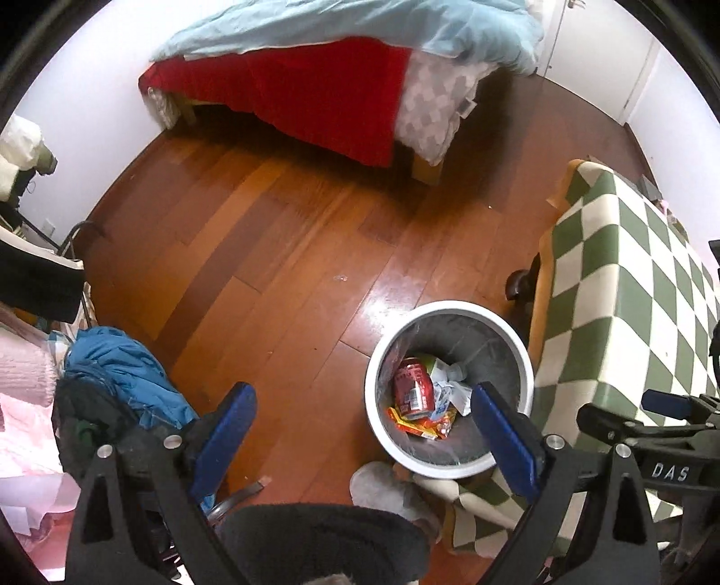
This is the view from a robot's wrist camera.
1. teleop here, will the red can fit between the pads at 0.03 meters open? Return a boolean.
false
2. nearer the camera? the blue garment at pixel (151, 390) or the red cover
blue garment
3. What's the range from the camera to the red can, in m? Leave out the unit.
0.454
